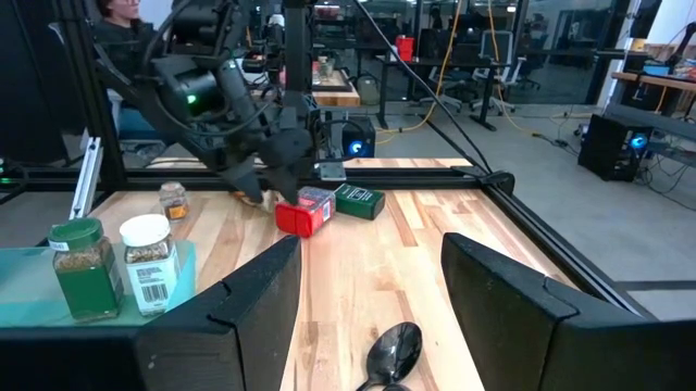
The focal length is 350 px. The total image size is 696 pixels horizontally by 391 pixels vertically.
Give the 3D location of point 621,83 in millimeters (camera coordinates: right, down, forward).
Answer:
(2593, -1066, 3298)

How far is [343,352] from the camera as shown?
14.46 inches

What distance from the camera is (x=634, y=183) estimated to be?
117.87 inches

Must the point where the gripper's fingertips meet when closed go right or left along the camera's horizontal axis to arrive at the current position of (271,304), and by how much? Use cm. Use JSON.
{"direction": "left", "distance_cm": 2.6}

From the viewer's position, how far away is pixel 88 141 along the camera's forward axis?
0.647 metres

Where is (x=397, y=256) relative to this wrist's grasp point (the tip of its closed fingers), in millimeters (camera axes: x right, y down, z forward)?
(64, 71, 410)

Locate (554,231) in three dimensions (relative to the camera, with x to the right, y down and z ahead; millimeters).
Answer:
(346, 60, 585)

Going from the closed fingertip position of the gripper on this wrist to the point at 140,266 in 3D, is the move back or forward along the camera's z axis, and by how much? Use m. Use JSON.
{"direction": "forward", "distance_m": 0.250}

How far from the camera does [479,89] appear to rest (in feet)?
15.796

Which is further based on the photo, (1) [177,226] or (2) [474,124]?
(2) [474,124]

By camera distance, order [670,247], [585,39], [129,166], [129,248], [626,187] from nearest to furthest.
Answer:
[129,248] → [129,166] → [670,247] → [626,187] → [585,39]

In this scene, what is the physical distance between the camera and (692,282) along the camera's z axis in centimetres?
182.0

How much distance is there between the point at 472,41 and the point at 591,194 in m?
2.441

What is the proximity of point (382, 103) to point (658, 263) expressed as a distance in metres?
3.293

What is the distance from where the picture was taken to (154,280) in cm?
36.9

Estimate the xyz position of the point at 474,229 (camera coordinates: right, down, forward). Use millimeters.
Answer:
(216, 57, 595)

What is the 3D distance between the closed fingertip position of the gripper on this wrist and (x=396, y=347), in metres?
0.275

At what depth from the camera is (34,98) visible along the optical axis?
8.043 feet

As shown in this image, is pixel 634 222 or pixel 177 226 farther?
pixel 634 222

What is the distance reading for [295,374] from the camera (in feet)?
1.123

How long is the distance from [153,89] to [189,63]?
0.048 m

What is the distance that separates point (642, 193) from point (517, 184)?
967 millimetres

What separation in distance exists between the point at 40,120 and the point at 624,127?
446.7 centimetres

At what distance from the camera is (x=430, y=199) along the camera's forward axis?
0.694m

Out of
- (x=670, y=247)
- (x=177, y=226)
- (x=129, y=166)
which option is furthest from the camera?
(x=670, y=247)

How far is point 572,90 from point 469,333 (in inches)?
225.04

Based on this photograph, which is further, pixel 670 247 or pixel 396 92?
pixel 396 92
